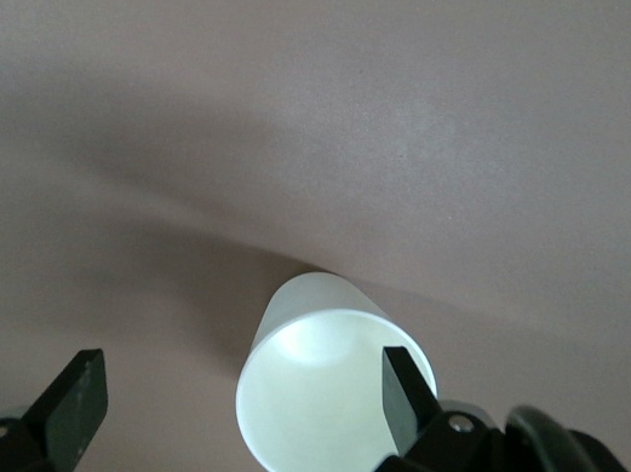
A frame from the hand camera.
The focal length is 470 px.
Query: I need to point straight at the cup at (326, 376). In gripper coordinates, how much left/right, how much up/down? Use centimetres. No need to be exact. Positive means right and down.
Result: (4, 5)
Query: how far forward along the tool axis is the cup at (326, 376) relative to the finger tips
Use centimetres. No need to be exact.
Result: 7
